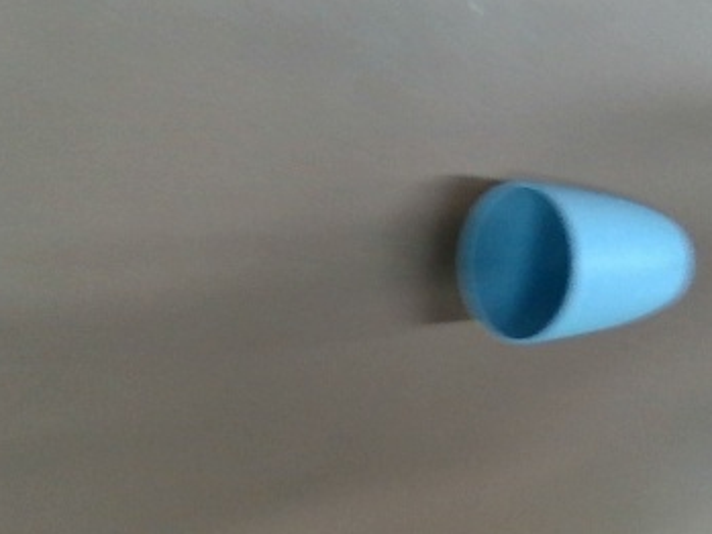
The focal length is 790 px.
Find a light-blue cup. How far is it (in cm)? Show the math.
Position in the image: (594, 278)
Endpoints: (575, 188), (575, 335)
Apparent span = 335 - 188 = 147 px
True span ≈ 6.9 cm
Depth = focal length · true span / apparent span = 790 · 6.9 / 147 = 37.1 cm
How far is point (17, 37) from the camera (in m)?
0.269
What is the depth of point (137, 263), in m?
0.318
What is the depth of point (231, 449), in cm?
37.1
